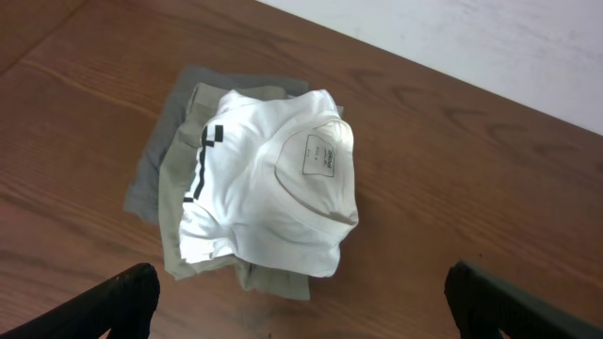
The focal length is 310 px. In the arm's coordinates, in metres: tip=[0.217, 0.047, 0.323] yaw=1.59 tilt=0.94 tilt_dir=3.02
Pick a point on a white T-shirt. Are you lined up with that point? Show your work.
White T-shirt: at (270, 213)
Where the gripper would land if lowered vertically: (251, 313)
Error right in the picture ~ 0.009 m
Error up in the picture ~ 0.105 m
Picture right, in the arm's axes = (cos(yaw), sin(yaw)) = (cos(1.59), sin(1.59)) = (-0.019, 1.000)
Picture up, in the arm's axes = (-sin(yaw), cos(yaw)) = (-1.000, -0.019)
Move = error right * picture right + error up * picture up = 0.009 * (-0.019, 1.000) + 0.105 * (-1.000, -0.019) = (-0.105, 0.007) m
Goal = tip + move = (0.217, 0.047) + (-0.105, 0.007) = (0.112, 0.054) m
Length of the move = sqrt((-0.105)**2 + 0.007**2) = 0.105 m
Lined up (within 0.02 m)? 0.105 >= 0.02, so no
